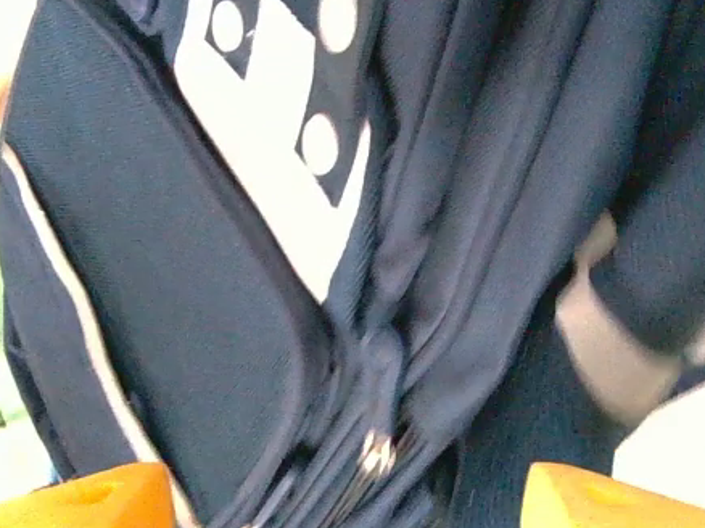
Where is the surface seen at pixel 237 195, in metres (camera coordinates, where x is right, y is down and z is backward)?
(-0.036, -0.021, -0.195)

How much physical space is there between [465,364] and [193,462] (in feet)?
0.438

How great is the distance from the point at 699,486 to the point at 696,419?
0.070 ft

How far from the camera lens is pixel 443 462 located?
16.7 centimetres

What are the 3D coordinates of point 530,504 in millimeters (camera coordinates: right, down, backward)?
(26, 35, -92)

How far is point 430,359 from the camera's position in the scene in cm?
15.4

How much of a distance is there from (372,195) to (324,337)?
0.154ft

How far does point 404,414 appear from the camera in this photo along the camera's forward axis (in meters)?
0.164

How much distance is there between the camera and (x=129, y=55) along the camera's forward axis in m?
0.228

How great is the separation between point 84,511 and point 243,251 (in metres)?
0.122

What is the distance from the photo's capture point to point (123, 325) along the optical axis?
0.263 m

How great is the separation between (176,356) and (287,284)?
0.076 m

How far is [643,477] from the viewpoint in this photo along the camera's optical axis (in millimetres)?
200

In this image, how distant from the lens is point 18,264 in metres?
0.320

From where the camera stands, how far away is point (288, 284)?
18.3 centimetres

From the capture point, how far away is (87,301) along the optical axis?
0.281 m

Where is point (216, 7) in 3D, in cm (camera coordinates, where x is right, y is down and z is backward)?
(-4.1, -7.7, -18.7)
